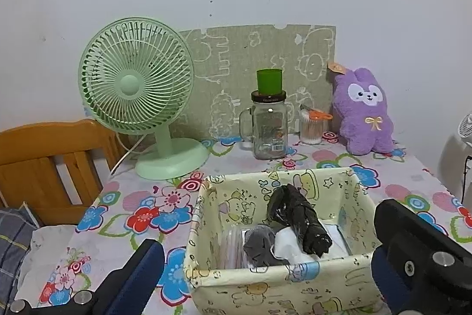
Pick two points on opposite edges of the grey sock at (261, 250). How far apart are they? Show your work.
True size ≈ 3.5 cm
Endpoints: (246, 258), (274, 244)
Apparent size = √((274 - 246)² + (258 - 244)²) = 31 px
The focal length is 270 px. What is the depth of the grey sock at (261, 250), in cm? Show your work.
Distance from the camera = focal length · true size / apparent size = 270 · 3.5 / 31 = 30.5 cm
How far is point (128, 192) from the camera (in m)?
0.476
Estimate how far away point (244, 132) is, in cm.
67.5
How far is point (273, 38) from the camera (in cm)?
57.6
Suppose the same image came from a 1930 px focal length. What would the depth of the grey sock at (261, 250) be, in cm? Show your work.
Distance from the camera = focal length · true size / apparent size = 1930 · 3.5 / 31 = 217.9 cm
